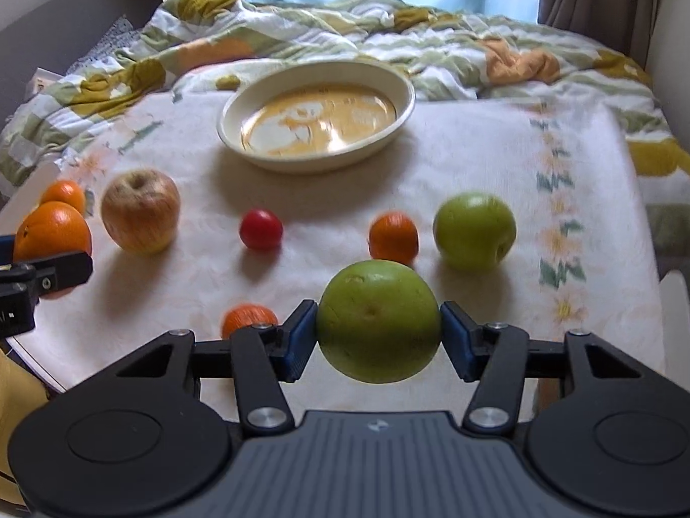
[request] Estimate the camera's range to the pale apple @ (142, 201). Measure in centimeters. Round it.
[reply] 24 centimetres
[request] Please tell me whether the cream bowl @ (378, 77) or the green apple @ (473, 226) is farther from the camera.
[reply] the cream bowl
[request] gripper aperture needed for the green apple @ (473, 226)? Measure in centimeters. Round it.
[reply] 5 centimetres
[request] The green apple @ (473, 226) to the large orange @ (392, 235), how far? Measure in centimeters. Round it.
[reply] 5 centimetres
[request] What is the depth value of the large orange @ (392, 235)? Measure in centimeters. Round it.
[reply] 24 centimetres
